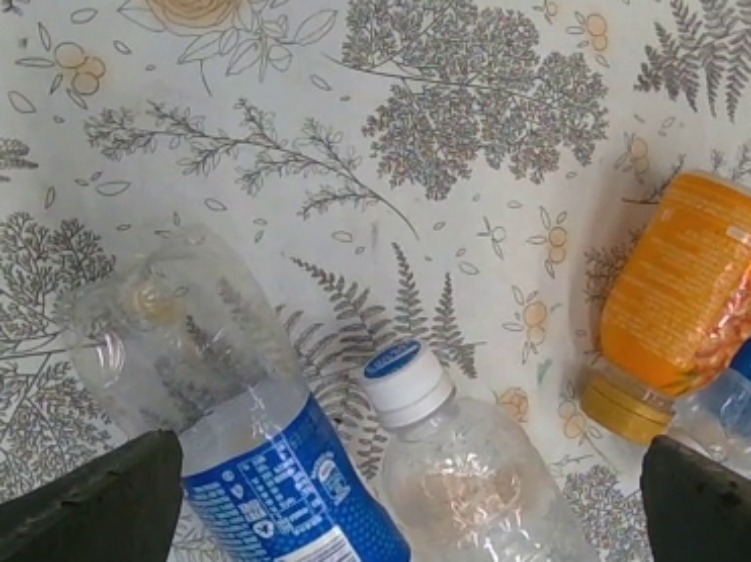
<question>Pushing the blue-labelled bottle at 181,348 in a straight line until it touches the white cap at 405,381: which way does the blue-labelled bottle at 181,348 travel in the camera's view, left or right?</question>
<answer>Right.</answer>
<question>If the orange bottle at 717,253 and the white cap at 405,381 were swept leftward together in the camera's view, which of the orange bottle at 717,253 or the white cap at 405,381 would be at the back, liable to be bumped from behind?</question>
<answer>The orange bottle.</answer>
<question>To line the blue-labelled bottle at 181,348 up vertically with the orange bottle at 717,253 in the picture, must the blue-labelled bottle at 181,348 slide to the left?</question>
<answer>No.</answer>
